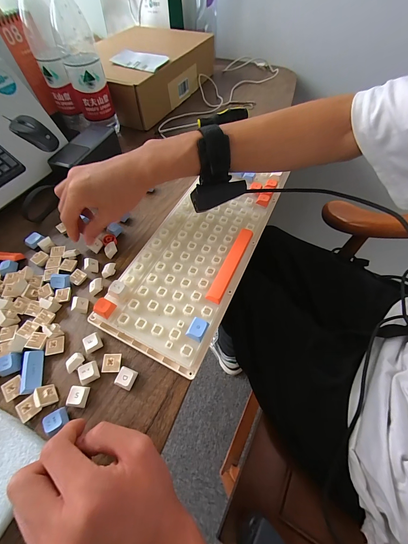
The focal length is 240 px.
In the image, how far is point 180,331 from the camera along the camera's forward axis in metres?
0.259

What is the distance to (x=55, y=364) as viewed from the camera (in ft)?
0.842

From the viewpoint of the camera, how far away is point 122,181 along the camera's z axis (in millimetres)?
268

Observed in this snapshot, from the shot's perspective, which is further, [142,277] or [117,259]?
[117,259]

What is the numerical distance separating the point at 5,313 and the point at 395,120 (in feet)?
1.490

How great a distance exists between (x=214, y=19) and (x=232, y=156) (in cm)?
73.7

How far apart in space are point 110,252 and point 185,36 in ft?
2.444

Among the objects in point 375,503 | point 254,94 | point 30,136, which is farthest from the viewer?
point 254,94

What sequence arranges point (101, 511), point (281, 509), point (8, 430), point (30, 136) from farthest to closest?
point (281, 509) > point (30, 136) > point (8, 430) > point (101, 511)

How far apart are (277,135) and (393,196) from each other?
167 mm

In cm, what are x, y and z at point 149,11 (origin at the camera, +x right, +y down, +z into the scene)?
(-17.2, -81.1, 71.2)

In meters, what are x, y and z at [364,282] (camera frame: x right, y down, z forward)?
(0.315, 0.020, 0.488)

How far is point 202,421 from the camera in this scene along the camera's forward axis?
871mm

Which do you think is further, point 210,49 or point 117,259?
point 210,49

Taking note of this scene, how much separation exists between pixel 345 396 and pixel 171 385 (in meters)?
0.271

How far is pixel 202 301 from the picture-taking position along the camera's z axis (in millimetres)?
280

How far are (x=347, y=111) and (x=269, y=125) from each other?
8.1cm

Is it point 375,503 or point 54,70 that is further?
point 54,70

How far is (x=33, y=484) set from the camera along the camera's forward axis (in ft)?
0.516

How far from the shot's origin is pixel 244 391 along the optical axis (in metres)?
0.922

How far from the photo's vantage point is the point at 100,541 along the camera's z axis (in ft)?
0.488

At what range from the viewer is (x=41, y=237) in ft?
1.103

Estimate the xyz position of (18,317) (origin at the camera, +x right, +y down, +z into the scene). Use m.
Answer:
(-0.223, 0.054, 0.281)
